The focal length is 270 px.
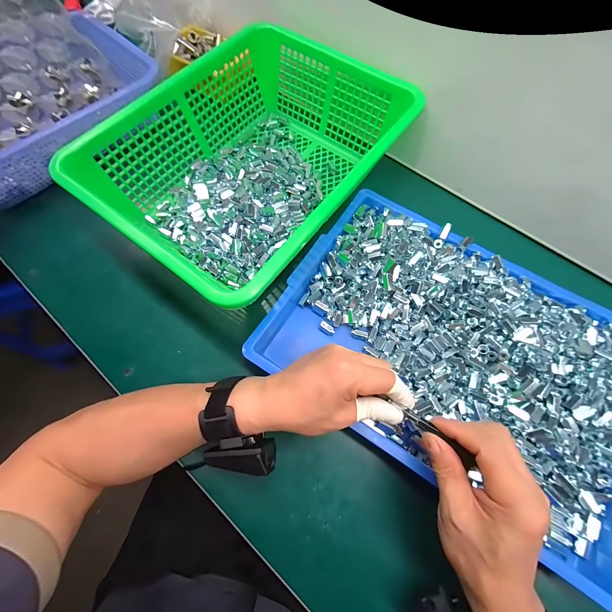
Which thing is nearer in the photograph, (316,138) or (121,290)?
(121,290)

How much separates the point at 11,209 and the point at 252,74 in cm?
44.3

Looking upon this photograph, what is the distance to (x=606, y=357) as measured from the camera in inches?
12.20

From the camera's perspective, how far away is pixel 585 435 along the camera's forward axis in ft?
0.939

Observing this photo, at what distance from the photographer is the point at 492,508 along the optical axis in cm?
20.0

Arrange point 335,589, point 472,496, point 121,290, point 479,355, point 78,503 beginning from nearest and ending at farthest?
point 472,496, point 78,503, point 335,589, point 479,355, point 121,290

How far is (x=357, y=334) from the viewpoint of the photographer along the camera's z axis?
1.141ft

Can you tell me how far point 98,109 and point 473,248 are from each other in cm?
57.7

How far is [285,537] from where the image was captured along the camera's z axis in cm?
27.8

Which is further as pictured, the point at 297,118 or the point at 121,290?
the point at 297,118

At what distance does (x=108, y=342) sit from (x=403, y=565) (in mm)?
425

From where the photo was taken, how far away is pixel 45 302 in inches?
14.91

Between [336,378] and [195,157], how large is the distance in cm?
41.9

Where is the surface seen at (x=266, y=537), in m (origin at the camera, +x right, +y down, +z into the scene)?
(-0.041, 0.240, 0.277)

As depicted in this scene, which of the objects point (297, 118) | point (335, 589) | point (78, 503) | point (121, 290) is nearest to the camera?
point (78, 503)

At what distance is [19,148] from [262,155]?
0.335m

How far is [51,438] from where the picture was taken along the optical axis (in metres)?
0.255

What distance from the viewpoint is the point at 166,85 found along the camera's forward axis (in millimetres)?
360

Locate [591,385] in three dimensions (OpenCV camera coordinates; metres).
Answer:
(0.310, 0.087, 0.291)

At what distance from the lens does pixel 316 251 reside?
35.2cm

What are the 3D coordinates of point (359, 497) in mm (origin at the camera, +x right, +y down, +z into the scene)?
(59, 211, 296)

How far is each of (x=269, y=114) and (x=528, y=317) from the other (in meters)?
0.526

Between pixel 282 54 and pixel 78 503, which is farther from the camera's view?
pixel 282 54
